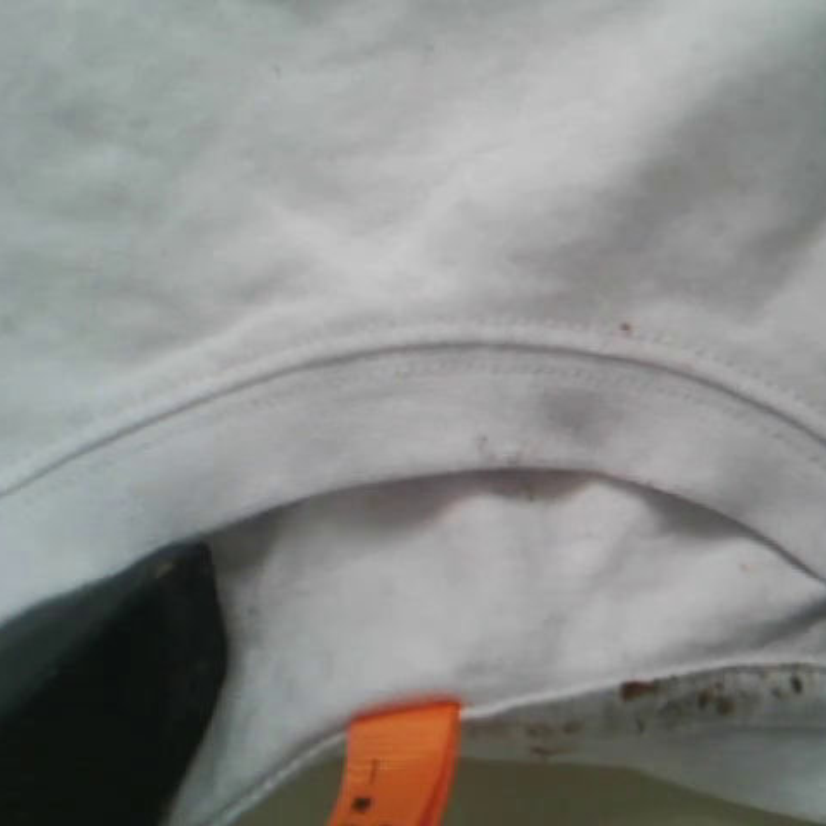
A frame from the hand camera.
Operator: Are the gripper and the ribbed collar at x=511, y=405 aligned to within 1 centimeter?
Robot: no
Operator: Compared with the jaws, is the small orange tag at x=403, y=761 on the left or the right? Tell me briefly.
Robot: Left, I think.
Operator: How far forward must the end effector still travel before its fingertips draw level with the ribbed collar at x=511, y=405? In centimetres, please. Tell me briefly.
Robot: 1.0 centimeters in the pointing direction.
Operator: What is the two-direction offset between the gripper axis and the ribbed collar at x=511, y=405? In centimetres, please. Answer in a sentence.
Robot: Go 0.6 centimeters left and 2.5 centimeters up.
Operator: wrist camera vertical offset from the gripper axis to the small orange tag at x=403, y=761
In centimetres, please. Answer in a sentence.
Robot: Moving 1.0 centimeters down aligns it.
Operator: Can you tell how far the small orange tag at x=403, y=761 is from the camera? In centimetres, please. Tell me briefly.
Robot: Somewhere near 10.5 centimeters.
